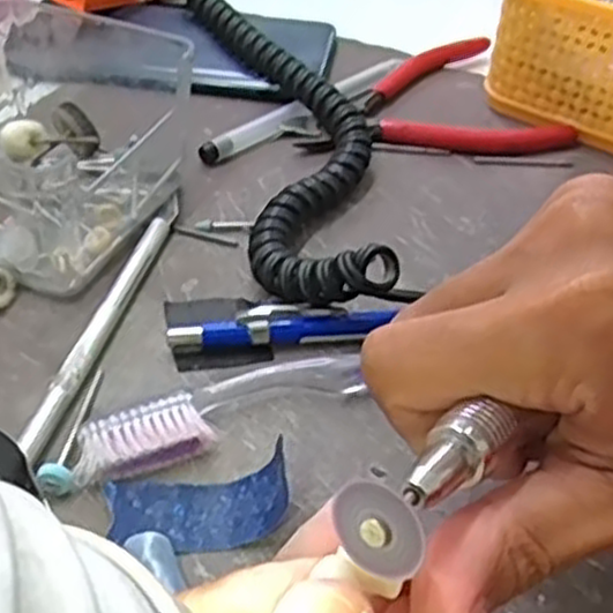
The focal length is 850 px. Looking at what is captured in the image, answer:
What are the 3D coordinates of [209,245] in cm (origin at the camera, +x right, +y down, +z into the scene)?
(-3.7, -2.3, 32.4)

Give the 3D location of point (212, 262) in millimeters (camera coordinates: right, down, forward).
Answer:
(-35, -17, 318)

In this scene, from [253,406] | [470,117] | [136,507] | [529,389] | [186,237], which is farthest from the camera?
[470,117]

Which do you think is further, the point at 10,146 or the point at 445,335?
the point at 10,146

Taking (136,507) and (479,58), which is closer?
(136,507)

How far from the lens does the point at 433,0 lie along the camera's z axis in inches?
22.10

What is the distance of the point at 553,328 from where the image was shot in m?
0.17

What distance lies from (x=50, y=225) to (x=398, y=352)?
0.18 meters

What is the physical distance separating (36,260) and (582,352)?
19.8 centimetres

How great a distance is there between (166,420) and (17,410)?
5.1 cm

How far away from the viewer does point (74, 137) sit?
33.8 centimetres

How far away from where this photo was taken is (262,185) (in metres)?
0.35

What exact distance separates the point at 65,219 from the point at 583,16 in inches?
8.94

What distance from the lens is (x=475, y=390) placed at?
178 mm

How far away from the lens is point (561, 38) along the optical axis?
36.3cm

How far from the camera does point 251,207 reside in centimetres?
34.3

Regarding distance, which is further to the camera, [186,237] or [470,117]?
[470,117]

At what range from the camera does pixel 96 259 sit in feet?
1.00

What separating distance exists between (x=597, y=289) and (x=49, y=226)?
0.692 ft

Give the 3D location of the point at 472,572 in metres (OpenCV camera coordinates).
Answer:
(0.030, 0.048, 0.160)

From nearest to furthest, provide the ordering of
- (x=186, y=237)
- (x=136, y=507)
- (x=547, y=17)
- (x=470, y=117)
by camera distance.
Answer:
(x=136, y=507) < (x=186, y=237) < (x=547, y=17) < (x=470, y=117)

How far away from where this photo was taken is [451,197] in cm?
35.2

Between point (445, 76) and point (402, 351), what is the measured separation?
0.27m
